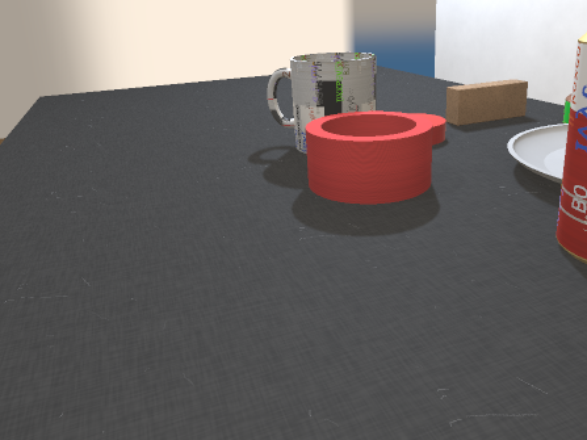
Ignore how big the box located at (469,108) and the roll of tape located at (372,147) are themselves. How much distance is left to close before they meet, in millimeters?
159mm

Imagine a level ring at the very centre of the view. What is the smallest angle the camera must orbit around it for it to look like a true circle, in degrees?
66 deg

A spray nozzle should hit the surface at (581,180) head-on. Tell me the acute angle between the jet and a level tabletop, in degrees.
0 deg

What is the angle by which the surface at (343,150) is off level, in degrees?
90 deg

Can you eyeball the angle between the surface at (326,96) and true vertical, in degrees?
0 deg

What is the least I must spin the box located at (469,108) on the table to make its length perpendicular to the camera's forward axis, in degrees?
19 deg

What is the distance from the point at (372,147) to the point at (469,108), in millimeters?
266mm

